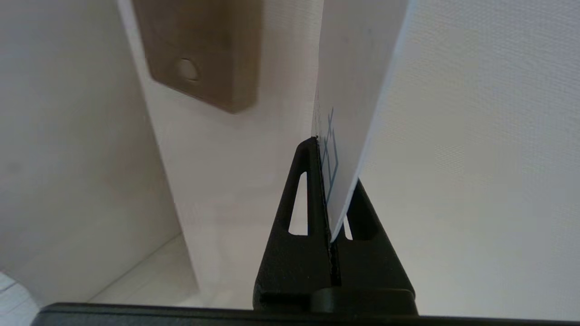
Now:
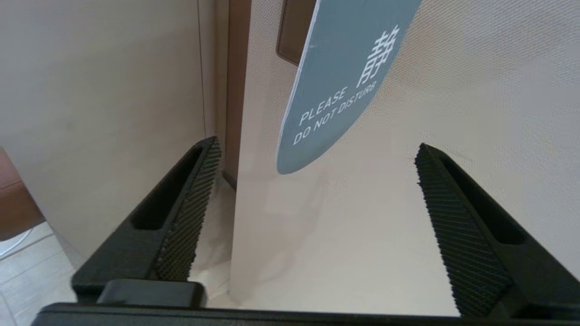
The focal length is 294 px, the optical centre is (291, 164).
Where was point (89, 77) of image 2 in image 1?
[29, 119]
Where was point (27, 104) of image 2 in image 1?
out of view
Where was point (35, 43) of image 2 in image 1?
out of view
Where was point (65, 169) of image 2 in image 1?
[15, 214]
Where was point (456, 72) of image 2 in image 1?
[312, 83]
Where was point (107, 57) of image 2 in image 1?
[45, 98]
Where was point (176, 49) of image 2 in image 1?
[122, 82]
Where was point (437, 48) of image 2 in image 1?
[289, 61]
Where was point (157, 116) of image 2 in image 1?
[112, 150]
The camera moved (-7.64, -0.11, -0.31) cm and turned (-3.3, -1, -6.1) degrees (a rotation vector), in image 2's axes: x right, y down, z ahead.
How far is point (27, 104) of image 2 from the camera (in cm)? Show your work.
Same point in image 1: out of view, so can't triangulate
Estimated depth: about 44.7 cm
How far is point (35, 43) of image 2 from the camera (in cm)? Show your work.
Same point in image 1: out of view, so can't triangulate
Estimated depth: about 40.2 cm
